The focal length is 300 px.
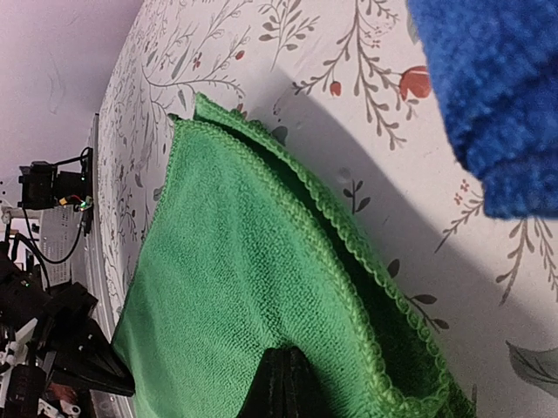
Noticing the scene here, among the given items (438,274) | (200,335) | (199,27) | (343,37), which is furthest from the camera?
(199,27)

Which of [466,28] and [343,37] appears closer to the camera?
[466,28]

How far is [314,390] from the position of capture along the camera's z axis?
0.07m

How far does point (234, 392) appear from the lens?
106 mm

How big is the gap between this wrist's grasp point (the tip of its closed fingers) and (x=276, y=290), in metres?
0.03

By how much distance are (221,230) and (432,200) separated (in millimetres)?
82

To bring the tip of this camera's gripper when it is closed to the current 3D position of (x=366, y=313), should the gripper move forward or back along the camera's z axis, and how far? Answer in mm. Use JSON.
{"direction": "back", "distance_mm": 26}

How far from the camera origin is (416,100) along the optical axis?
0.08m

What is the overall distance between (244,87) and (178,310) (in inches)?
4.75

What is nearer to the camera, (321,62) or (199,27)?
(321,62)

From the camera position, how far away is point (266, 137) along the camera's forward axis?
0.10 meters

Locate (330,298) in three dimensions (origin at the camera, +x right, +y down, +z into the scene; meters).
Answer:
(0.013, 0.025, 0.077)

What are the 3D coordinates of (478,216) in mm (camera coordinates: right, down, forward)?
(50, 2, 63)

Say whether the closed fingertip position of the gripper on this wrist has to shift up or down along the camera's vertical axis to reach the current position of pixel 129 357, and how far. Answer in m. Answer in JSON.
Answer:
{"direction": "down", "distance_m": 0.077}

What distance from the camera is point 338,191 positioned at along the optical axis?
0.314ft

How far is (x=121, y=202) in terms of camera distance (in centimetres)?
29.4

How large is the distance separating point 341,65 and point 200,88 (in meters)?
0.11

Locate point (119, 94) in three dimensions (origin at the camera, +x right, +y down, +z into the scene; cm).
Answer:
(-25.2, -17.6, 39.5)

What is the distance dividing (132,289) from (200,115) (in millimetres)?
147

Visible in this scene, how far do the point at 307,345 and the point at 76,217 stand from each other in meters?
0.92

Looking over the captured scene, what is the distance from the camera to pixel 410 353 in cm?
6.5

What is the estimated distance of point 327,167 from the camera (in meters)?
0.10

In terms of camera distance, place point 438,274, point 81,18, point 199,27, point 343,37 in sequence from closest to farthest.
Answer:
point 438,274 → point 343,37 → point 199,27 → point 81,18

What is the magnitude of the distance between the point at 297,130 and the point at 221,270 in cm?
6.4

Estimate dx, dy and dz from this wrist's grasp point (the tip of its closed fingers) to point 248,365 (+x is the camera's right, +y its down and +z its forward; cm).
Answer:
(-1.3, 0.8, 0.8)

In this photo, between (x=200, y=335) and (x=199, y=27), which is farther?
(x=199, y=27)

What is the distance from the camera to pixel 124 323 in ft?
0.71
